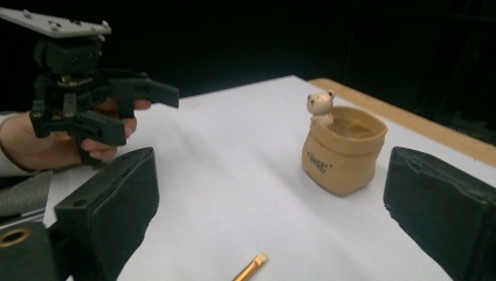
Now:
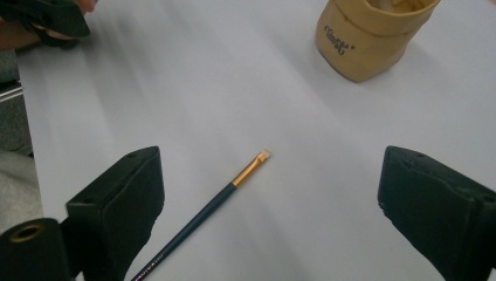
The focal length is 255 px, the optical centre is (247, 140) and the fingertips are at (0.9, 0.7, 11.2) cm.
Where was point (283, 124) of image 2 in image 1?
[279, 230]
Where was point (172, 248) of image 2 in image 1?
out of view
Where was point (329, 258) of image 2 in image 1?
out of view
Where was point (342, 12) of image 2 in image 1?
[318, 141]
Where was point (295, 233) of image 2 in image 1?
out of view
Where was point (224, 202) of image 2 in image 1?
out of view
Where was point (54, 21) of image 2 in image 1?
[104, 135]
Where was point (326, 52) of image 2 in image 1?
[312, 172]
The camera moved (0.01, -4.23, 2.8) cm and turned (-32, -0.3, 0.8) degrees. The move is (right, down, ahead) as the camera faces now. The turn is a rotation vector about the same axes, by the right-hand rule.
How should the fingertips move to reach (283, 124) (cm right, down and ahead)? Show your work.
Match in image 1: (279, 230)
Lens distortion: small
With the camera's turn undone = (279, 230) rotated by (32, 0.3, -0.8) degrees = (280, 83)
Shift in y = 83 - 124 = -41 px
Pixels from centre = 83 - 140 = -57 px
Depth = (focal length * move down - pixels from centre * move ahead) / shift = (255 * (-4.23) - (-57) * 2.8) / (-41) = (-1078.65 - (-159.6)) / (-41) = -919.05 / (-41) = 22.4 cm
Right of the camera = (x - centre x) * depth / focal length = (283 - 247) * 22.4 / 255 = 3.2 cm
Down from the camera = (y - centre y) * depth / focal length = (124 - 140) * 22.4 / 255 = -1.4 cm
From the fingertips = (right, down, depth) - fingertips = (3.2, -1.4, 22.4) - (0.9, 0.7, 11.2) = (2.3, -2.1, 11.2) cm
Would the fingertips close on that exact spot? no
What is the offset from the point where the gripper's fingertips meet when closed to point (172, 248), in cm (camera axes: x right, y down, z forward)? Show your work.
Match in image 1: out of view, so can't triangulate
Estimated depth: about 18.4 cm
Right of the camera = (x - centre x) * depth / focal length = (172 - 247) * 18.4 / 255 = -5.4 cm
Down from the camera = (y - centre y) * depth / focal length = (248 - 140) * 18.4 / 255 = 7.8 cm
From the fingertips = (right, down, depth) - fingertips = (-5.4, 7.8, 18.4) - (0.9, 0.7, 11.2) = (-6.3, 7.1, 7.2) cm
Would the fingertips close on that exact spot? no
